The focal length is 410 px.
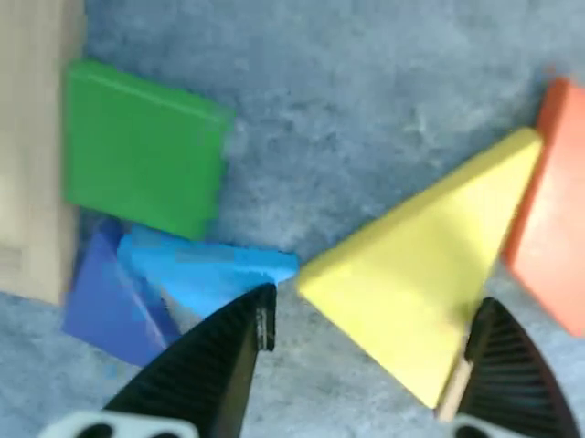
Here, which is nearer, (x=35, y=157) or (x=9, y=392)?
(x=35, y=157)

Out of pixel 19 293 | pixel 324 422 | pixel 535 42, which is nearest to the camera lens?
pixel 535 42

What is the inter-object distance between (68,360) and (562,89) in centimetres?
17.5

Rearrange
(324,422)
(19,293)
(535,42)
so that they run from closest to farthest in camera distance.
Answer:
(535,42) → (19,293) → (324,422)

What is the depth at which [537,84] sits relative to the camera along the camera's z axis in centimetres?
9.1

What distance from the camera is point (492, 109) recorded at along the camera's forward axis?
9.4cm

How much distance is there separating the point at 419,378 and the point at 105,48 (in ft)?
0.419

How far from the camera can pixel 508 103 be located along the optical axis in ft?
0.306

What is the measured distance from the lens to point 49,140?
95 mm

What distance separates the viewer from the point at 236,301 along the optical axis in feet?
0.361

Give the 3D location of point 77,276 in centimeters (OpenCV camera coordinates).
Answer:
(-6.7, 1.7, 12.4)

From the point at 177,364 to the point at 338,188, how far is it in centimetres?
5.7

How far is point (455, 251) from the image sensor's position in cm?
10.8

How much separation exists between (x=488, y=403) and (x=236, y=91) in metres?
0.084

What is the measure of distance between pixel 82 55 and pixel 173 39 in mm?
22

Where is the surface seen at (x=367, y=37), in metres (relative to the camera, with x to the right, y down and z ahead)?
(0.014, -0.039, 0.088)

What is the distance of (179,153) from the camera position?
0.308 feet

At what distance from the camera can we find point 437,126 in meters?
0.097

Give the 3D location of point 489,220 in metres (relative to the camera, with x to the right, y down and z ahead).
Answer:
(0.046, 0.000, 0.102)

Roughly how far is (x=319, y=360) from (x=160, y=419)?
2.94 inches

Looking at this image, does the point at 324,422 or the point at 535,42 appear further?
the point at 324,422

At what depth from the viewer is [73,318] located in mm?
127

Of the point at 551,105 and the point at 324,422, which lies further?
the point at 324,422
